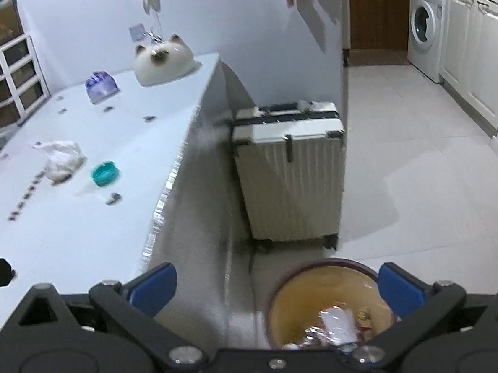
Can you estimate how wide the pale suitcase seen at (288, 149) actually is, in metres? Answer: Just about 0.342 metres.
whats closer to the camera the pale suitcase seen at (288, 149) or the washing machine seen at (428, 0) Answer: The pale suitcase sits closer.
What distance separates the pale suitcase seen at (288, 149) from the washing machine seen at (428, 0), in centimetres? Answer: Around 215.4 centimetres, point to point.
